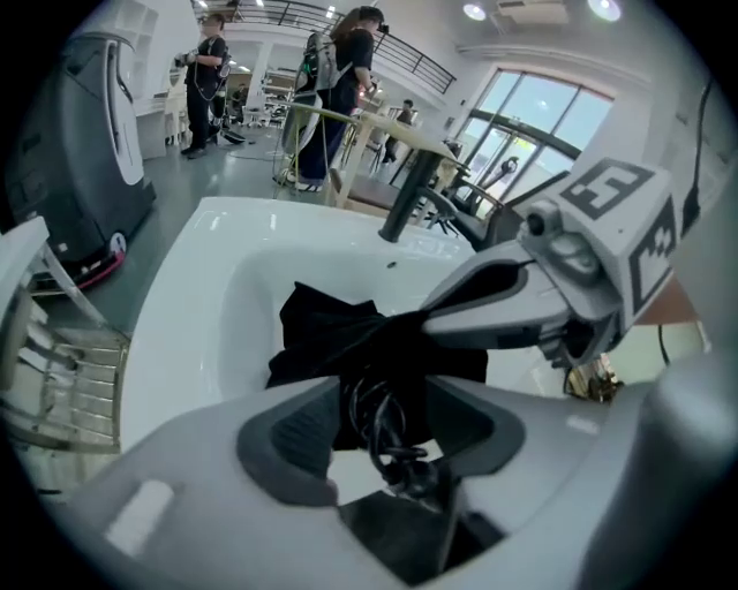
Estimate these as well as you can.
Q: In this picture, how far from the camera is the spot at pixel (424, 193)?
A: 264 mm
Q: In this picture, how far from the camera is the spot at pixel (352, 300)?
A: 371 mm
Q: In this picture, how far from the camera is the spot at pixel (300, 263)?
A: 264 mm
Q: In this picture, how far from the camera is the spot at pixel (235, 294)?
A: 167 mm
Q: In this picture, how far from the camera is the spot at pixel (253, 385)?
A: 131 mm
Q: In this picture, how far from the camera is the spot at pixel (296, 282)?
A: 283 mm
